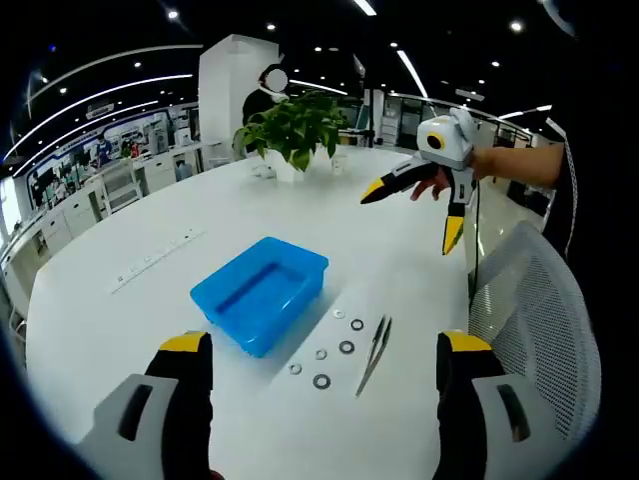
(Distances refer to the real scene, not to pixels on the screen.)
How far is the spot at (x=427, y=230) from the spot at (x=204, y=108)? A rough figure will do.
378cm
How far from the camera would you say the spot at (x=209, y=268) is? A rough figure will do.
35cm
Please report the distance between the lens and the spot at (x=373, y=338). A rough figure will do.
25cm
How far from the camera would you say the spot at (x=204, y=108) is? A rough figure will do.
259cm
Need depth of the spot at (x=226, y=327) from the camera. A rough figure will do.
19cm
